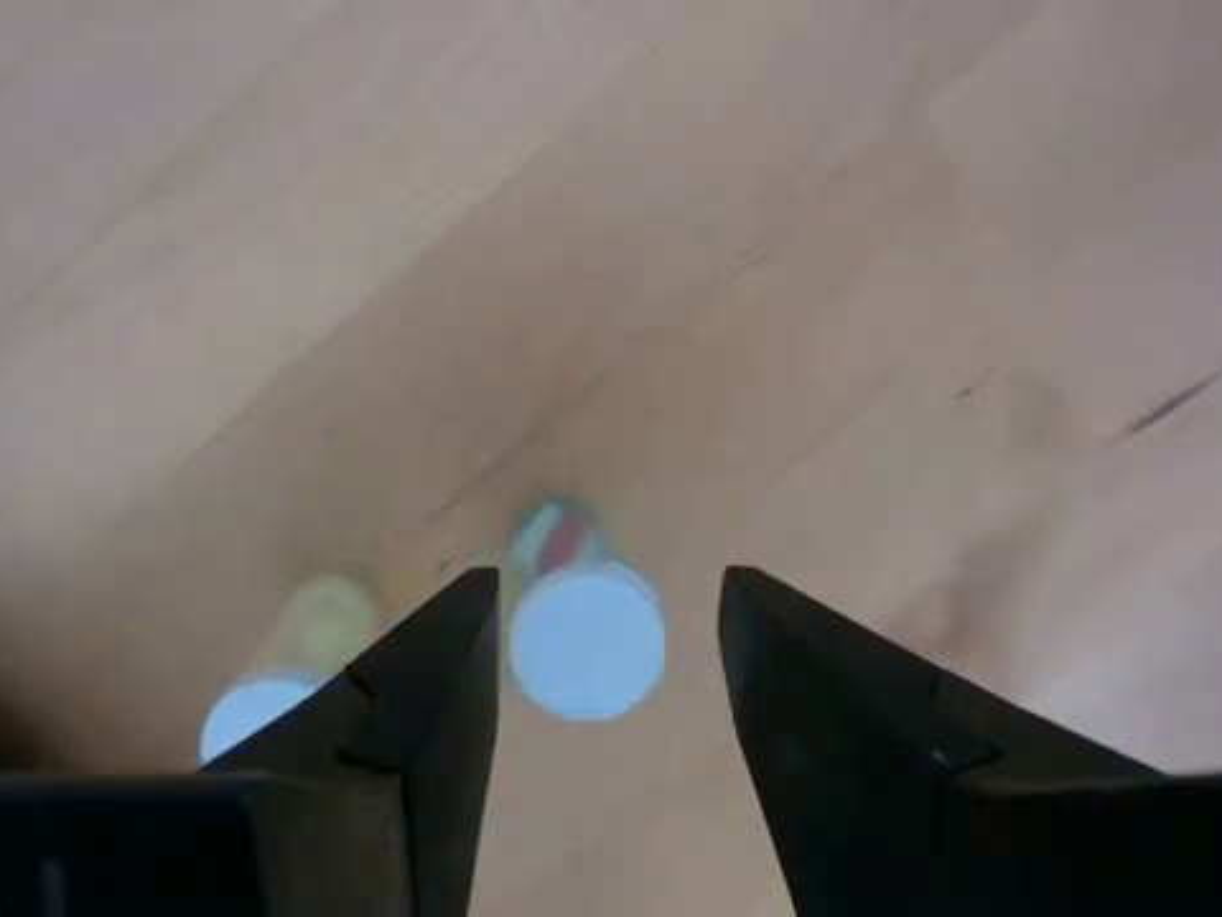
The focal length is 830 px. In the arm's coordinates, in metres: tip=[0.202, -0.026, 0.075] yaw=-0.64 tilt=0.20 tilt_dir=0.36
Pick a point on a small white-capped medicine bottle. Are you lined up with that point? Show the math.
Small white-capped medicine bottle: at (584, 640)
Spot straight below the gripper: (570, 548)
Error right in the image ~ 0.002 m
Error up in the image ~ -0.014 m
Image right, in the arm's axes = (cos(yaw), sin(yaw)) = (cos(-0.64), sin(-0.64)) = (0.802, -0.597)
Image up, in the arm's axes = (-sin(yaw), cos(yaw)) = (0.597, 0.802)
Move = error right * image right + error up * image up = 0.002 * (0.802, -0.597) + (-0.014) * (0.597, 0.802) = (-0.007, -0.012) m
Goal = tip + move = (0.202, -0.026) + (-0.007, -0.012) = (0.195, -0.038) m
Distance to move = sqrt((-0.007)**2 + (-0.012)**2) = 0.014 m
Lined up (within 0.02 m)? 0.014 < 0.02, so yes
